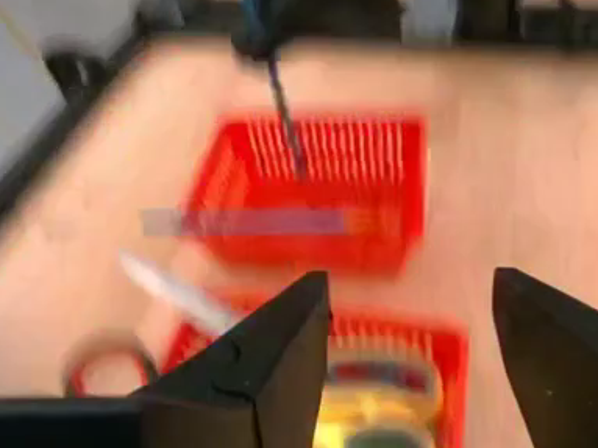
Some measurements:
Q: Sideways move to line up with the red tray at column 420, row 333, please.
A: 2.1 cm right.
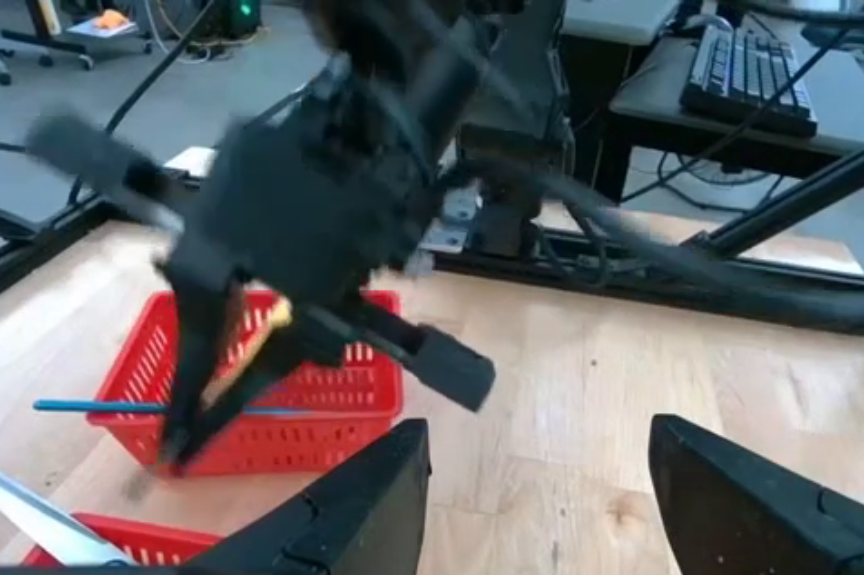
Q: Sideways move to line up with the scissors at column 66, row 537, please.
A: 17.4 cm left.
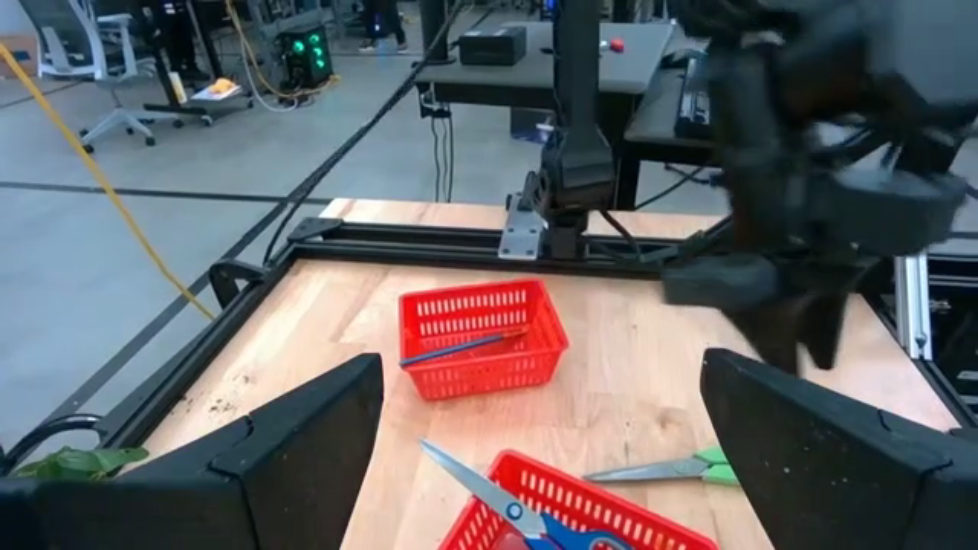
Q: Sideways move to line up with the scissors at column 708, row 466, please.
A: 16.6 cm right.
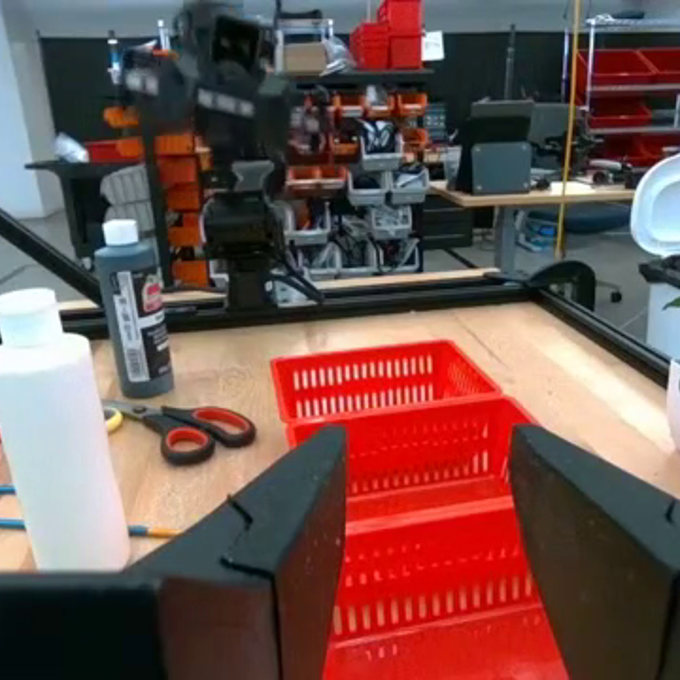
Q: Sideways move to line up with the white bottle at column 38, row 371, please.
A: 16.8 cm left.
